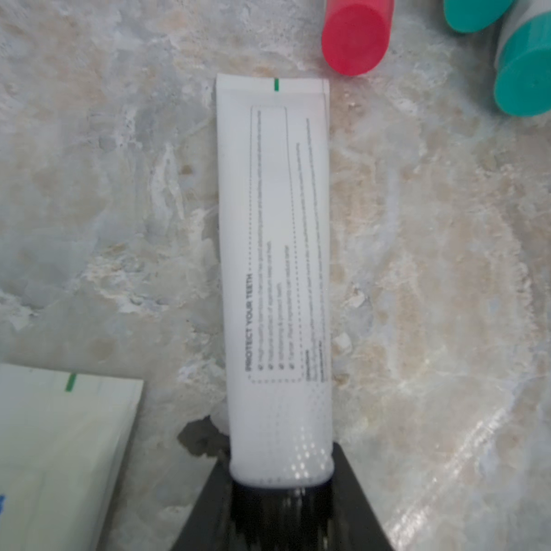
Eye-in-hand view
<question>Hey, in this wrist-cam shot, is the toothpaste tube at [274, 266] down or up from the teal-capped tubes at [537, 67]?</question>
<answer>down</answer>
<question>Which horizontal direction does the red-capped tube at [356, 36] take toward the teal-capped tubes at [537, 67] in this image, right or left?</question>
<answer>right</answer>
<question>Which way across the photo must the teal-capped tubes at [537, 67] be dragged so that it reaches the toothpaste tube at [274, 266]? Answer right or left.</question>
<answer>left</answer>
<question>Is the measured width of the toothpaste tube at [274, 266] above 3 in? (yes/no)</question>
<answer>no</answer>
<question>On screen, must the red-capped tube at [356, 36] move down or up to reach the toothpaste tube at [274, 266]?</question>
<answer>down</answer>
